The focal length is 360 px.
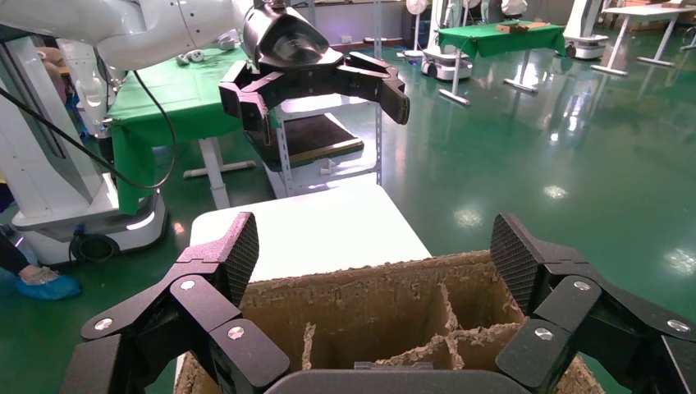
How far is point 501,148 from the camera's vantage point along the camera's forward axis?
310.8 centimetres

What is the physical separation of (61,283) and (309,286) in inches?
67.41

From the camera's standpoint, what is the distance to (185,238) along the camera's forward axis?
2.024 m

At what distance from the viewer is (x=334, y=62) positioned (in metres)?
0.315

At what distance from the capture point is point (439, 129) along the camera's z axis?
11.421ft

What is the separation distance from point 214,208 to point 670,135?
3962 millimetres

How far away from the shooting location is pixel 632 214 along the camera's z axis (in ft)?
7.530

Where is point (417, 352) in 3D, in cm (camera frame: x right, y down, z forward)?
(7.6, 17.4, 40.9)

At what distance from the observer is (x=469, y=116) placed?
3.748 metres

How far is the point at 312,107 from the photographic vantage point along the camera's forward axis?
1617 mm

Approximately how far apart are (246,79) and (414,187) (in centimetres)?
239.5

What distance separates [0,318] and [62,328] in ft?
1.051

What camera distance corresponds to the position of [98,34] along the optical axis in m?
0.496

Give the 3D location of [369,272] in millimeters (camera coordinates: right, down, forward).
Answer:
(25, 95, 478)

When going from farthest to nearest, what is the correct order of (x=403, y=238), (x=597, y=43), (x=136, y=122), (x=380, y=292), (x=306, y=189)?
(x=597, y=43) > (x=306, y=189) > (x=136, y=122) > (x=403, y=238) > (x=380, y=292)

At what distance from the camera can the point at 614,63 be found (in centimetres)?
537.0

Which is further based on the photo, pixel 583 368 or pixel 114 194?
pixel 114 194

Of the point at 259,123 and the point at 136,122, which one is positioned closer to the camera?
the point at 259,123

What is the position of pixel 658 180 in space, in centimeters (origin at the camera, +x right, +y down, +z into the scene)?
(227.7, -15.4, 261.9)

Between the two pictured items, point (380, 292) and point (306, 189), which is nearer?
point (380, 292)

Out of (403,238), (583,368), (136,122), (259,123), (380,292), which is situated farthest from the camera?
(136,122)

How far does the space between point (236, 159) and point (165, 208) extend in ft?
2.821

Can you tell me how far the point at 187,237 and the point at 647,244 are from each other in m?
2.654
